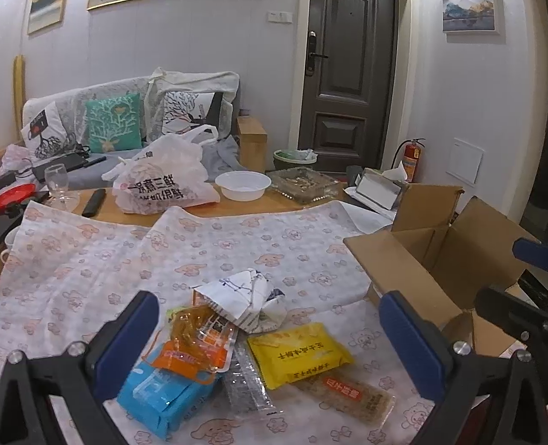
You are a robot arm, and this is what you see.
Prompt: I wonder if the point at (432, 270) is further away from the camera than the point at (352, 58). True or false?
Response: false

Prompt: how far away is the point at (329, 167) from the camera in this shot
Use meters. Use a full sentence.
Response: Along the camera's viewing axis, the point at (329, 167) is 2.30 m out.

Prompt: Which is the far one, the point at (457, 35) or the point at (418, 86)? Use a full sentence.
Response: Of the pair the point at (457, 35) and the point at (418, 86), the one farther out is the point at (418, 86).

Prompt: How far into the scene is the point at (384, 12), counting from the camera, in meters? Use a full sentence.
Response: The distance from the camera to the point at (384, 12) is 1.61 m.

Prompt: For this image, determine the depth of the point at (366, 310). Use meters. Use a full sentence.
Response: The camera's distance to the point at (366, 310) comes out to 0.35 m.

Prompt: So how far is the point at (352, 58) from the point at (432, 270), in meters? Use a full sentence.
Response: distance from the point at (352, 58) to the point at (432, 270) is roughly 2.09 m

